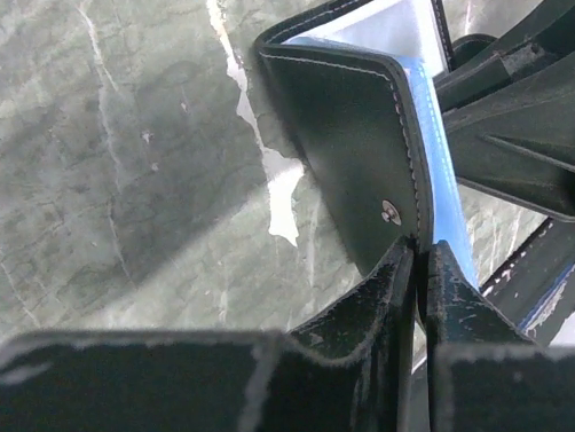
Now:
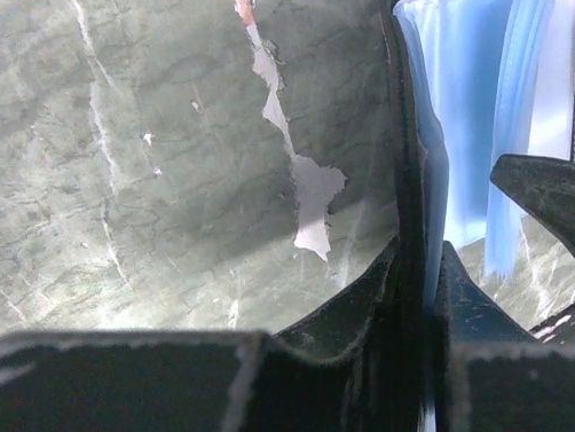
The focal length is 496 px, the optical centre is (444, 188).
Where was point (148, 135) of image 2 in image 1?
[146, 134]
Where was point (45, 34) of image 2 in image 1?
[63, 47]
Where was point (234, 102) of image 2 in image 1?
[214, 102]
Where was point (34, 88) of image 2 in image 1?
[53, 95]
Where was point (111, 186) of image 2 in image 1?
[116, 183]
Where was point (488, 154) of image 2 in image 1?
hidden
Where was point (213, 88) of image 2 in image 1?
[197, 90]
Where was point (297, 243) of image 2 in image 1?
[271, 230]
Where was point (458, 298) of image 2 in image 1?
on the gripper
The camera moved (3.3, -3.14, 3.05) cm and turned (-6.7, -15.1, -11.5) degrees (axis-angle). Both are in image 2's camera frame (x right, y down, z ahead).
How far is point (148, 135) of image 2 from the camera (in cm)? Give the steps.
In image 1: (146, 134)
Lens distortion: small
With the camera's turn undone = (146, 134) rotated by (6.7, 15.1, 11.5) degrees = (317, 42)
Shift in x = 317 − 148 = 169 px
Pixels from centre = 317 − 444 = -127 px
Depth = (focal length × move right − pixels from centre × move ahead) ÷ shift = (496 × 3.3 − (-127) × 3.05) ÷ 169 = (1636.8 − (-387.35)) ÷ 169 = 2024.15 ÷ 169 = 12.0 cm
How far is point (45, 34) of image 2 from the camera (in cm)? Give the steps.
In image 1: (63, 47)
Lens distortion: too large to triangulate
Depth by eye ≈ 10.0 cm
